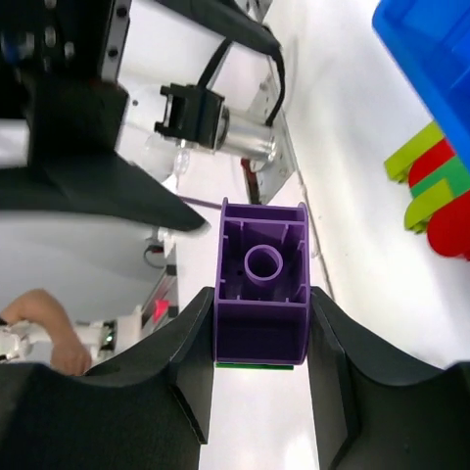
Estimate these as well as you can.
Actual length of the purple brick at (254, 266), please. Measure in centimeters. About 5.7 centimeters
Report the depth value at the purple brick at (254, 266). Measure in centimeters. About 14.2 centimeters
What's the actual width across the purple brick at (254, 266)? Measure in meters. About 0.031 meters
